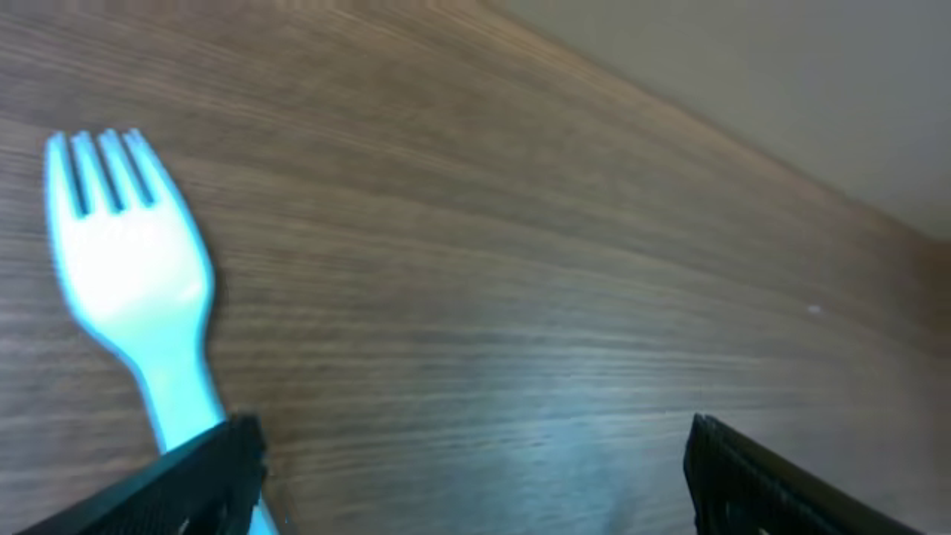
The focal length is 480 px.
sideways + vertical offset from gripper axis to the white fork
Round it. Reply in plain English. The gripper is lined up with the white fork once it moves 8 cm left and 3 cm up.
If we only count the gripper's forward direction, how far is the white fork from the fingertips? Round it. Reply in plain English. The approach depth from the fingertips to the white fork is about 3 cm.
